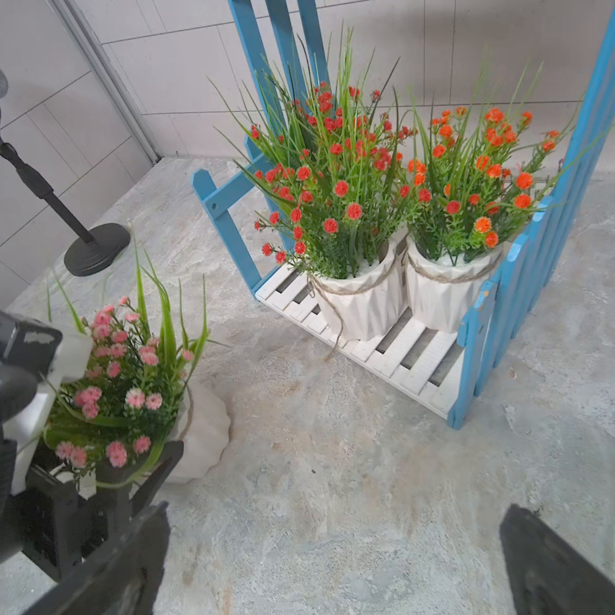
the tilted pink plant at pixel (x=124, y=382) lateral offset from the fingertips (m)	left 0.172
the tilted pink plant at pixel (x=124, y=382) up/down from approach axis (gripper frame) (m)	down 0.077
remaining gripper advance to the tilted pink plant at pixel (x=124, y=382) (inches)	6.4
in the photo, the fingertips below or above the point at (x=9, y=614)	above
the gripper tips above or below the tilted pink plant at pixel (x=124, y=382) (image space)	below
